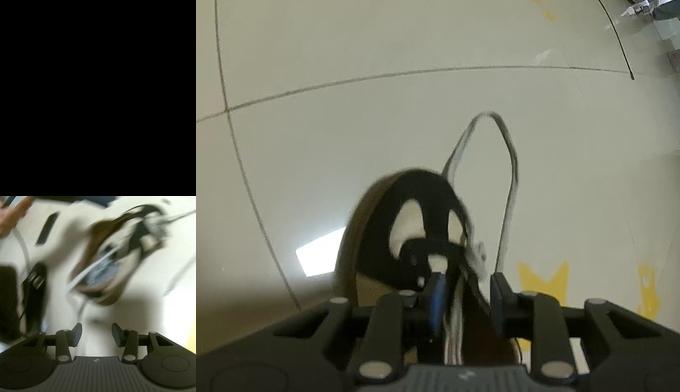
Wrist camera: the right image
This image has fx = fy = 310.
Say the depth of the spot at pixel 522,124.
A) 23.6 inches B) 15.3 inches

B) 15.3 inches

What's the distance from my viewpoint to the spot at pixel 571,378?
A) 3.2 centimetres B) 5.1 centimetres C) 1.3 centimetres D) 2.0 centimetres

B) 5.1 centimetres

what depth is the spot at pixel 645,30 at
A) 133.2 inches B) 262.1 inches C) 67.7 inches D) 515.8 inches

C) 67.7 inches

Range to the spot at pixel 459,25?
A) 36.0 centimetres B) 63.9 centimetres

A) 36.0 centimetres

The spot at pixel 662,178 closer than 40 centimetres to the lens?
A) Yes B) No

B) No

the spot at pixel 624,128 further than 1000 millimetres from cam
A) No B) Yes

A) No

